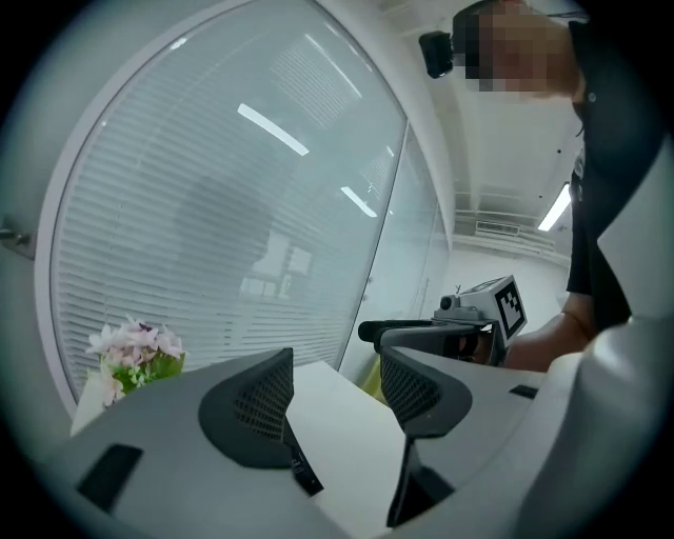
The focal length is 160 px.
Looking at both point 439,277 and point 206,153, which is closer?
point 206,153

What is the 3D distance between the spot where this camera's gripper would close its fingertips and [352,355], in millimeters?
858

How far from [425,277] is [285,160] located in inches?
70.40

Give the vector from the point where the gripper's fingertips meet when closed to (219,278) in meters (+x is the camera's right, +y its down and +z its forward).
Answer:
(-0.314, -0.032, 0.247)

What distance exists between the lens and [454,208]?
259.5cm

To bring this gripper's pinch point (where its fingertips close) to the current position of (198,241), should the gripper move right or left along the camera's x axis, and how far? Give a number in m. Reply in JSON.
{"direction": "left", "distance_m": 0.338}

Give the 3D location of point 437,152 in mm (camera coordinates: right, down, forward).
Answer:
(1163, -1379, 1414)

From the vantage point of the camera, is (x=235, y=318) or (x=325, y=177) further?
(x=325, y=177)

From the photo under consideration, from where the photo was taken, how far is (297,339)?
580mm

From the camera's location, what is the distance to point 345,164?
572 mm

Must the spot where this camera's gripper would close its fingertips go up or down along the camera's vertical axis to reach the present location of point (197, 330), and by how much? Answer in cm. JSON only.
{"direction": "down", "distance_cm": 10.7}

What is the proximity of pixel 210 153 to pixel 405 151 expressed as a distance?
1.128 m

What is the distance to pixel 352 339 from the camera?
2.650 ft

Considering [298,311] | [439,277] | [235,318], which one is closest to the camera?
[235,318]

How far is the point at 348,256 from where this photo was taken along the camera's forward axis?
0.689m

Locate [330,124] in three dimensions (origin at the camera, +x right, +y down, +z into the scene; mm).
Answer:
(-28, -548, 472)

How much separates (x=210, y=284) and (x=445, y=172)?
9.090 ft

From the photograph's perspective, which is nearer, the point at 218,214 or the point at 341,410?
the point at 218,214

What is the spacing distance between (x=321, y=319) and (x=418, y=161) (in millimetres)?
1379

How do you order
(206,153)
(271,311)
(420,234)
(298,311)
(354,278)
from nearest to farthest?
(206,153) → (271,311) → (298,311) → (354,278) → (420,234)

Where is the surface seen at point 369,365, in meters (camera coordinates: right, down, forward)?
(0.229, 0.699, 1.043)

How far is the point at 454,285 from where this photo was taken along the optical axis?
2753 millimetres

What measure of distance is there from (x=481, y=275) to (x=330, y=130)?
353.8cm

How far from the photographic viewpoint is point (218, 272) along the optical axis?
1.157ft

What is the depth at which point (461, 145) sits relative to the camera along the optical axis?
1588 millimetres

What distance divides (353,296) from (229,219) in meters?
0.602

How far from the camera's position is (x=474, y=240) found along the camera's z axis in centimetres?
259.1
